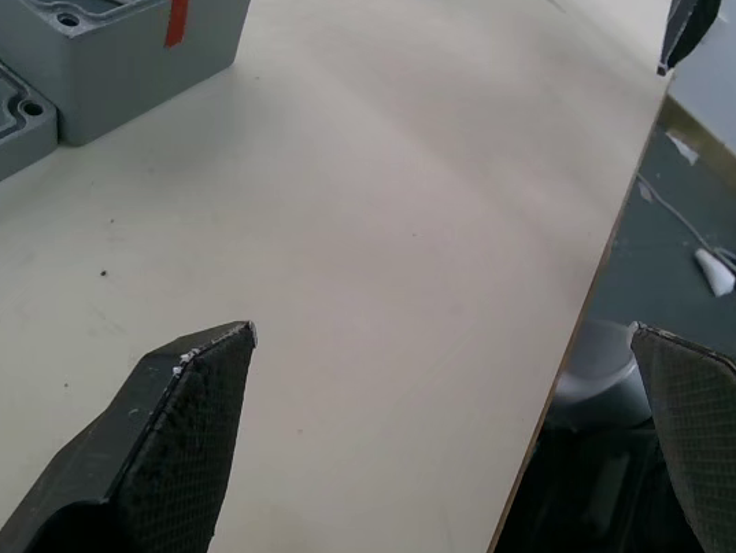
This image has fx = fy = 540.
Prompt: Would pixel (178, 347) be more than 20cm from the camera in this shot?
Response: no

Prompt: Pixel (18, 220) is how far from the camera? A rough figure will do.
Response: 16cm

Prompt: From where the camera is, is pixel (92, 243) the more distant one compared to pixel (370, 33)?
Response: no

